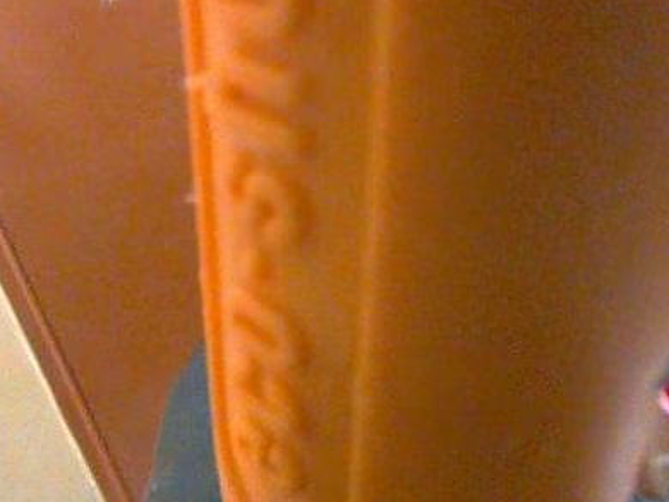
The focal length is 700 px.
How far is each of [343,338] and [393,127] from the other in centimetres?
1.7

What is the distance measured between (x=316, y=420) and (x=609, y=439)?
2.4 cm

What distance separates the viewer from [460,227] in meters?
0.049

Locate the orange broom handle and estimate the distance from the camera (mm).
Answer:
(427, 189), 48 mm

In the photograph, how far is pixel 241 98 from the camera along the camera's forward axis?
0.051 m

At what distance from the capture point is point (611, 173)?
0.154ft

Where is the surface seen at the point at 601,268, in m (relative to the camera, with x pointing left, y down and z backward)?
(-0.019, 0.001, -0.050)

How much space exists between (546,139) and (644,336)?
0.060 feet

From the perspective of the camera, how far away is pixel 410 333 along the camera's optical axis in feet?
0.174

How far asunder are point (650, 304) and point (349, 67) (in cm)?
2.8

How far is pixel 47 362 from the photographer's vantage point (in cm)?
100.5

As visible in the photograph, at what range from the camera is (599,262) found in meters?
0.050

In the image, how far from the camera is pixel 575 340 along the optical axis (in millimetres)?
53

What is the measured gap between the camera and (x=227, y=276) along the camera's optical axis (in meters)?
0.059

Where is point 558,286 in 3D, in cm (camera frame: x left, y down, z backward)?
(-1.6, 0.3, -5.0)
